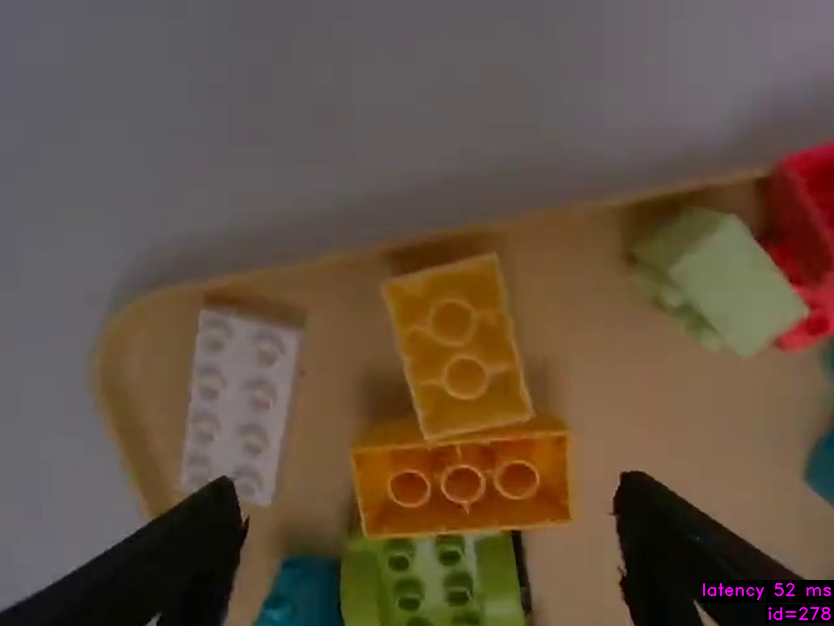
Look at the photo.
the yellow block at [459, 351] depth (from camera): 14.1 cm
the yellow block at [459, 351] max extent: 4.7 cm
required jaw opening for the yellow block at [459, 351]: 3.1 cm
